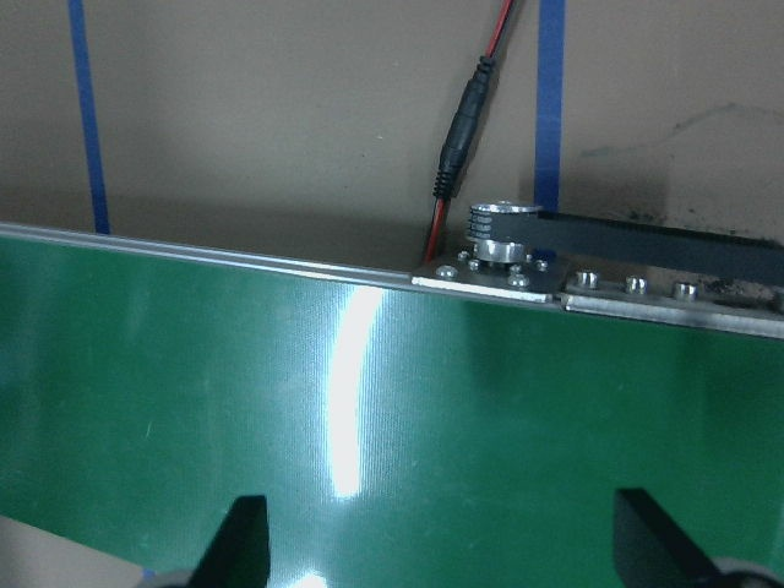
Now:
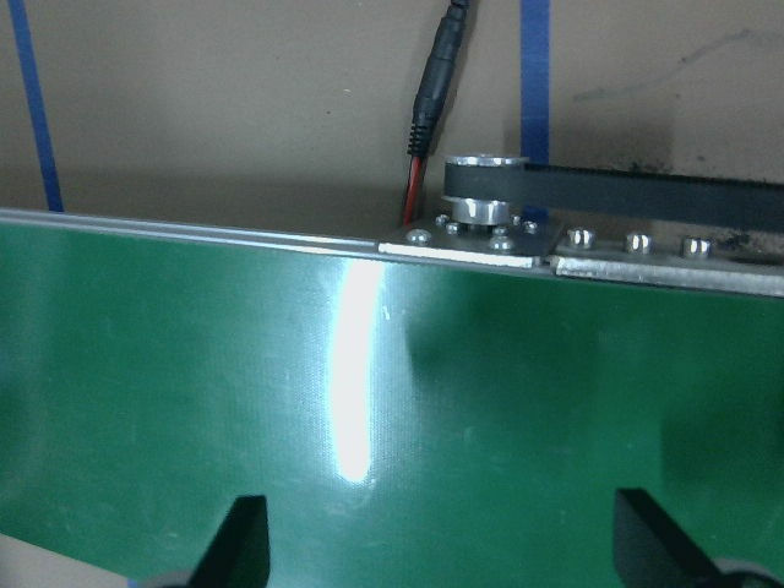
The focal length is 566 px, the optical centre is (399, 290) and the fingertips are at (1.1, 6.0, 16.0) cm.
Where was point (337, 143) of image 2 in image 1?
[369, 183]
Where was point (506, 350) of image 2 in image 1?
[516, 372]
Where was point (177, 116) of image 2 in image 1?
[219, 152]
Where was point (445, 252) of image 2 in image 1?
[469, 287]
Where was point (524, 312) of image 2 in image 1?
[535, 340]
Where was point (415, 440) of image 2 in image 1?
[416, 446]
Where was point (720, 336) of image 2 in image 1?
[702, 365]
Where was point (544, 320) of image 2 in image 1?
[552, 347]
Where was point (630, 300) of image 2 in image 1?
[626, 333]
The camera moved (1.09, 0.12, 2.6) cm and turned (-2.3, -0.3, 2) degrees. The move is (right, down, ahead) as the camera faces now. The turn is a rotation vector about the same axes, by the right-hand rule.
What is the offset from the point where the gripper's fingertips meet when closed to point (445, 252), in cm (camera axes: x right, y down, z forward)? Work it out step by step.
In image 1: (469, 287)
Lens distortion: small
Corrected for the turn = (469, 287) rotated by (2.3, 0.3, -2) degrees = (472, 262)
Shift in x = 472 - 445 = 27 px
Pixels from centre = 472 - 399 = 73 px
Depth = (focal length * move right - pixels from centre * move ahead) / shift = (566 * 1.09 - 73 * 2.6) / 27 = (616.94 - 189.8) / 27 = 427.14 / 27 = 15.8 cm
Right of the camera = (x - centre x) * depth / focal length = (445 - 399) * 15.8 / 566 = 1.3 cm
Down from the camera = (y - centre y) * depth / focal length = (252 - 290) * 15.8 / 566 = -1.1 cm
Offset = (right, down, depth) - fingertips = (1.3, -1.1, 15.8) - (1.1, 6.0, 16.0) = (0.2, -7.1, -0.2) cm
Between the fingers? no
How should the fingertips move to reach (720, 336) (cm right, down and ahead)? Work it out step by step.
In image 1: (702, 365)
Lens distortion: small, but the parallax is too slight for a reliable depth
Depth ≈ 14.2 cm
Right of the camera = (x - centre x) * depth / focal length = (720 - 399) * 14.2 / 566 = 8.1 cm
Down from the camera = (y - centre y) * depth / focal length = (336 - 290) * 14.2 / 566 = 1.2 cm
Offset = (right, down, depth) - fingertips = (8.1, 1.2, 14.2) - (1.1, 6.0, 16.0) = (7.0, -4.8, -1.8) cm
Between the fingers? no
